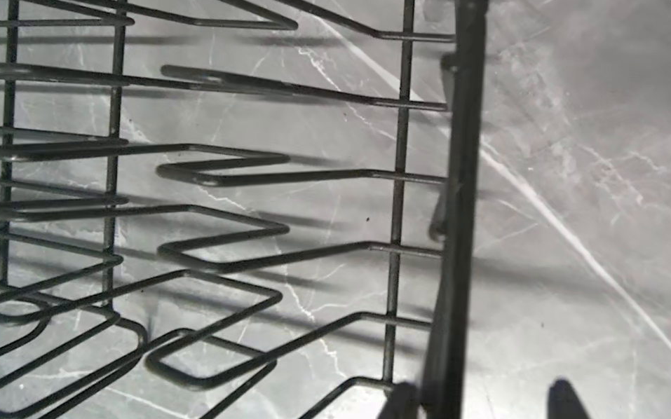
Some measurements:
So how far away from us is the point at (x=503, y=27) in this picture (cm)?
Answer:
17.1 cm
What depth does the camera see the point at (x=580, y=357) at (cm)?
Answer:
17.0 cm
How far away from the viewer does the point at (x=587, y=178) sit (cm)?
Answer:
16.0 cm
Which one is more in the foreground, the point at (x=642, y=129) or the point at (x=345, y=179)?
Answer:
The point at (x=642, y=129)
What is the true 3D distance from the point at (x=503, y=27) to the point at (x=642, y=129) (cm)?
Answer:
6.6 cm
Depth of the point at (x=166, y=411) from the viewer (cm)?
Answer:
29.2 cm
